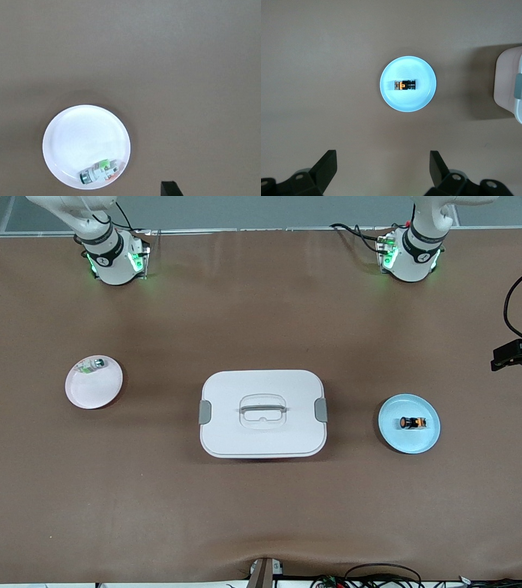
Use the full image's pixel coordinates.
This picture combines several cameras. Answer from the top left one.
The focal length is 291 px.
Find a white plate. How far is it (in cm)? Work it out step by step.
Position in the image: (78, 140)
Edges: (55, 116), (117, 178)
Span in pixels = √((117 − 55)² + (178 − 116)²) = 88 px
Real span ≈ 18.3 cm
Depth = focal length × real span ÷ span in pixels = 291 × 18.3 ÷ 88 = 60.5 cm
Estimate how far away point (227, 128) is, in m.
0.603
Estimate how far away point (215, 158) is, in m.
0.612
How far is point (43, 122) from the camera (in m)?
0.618
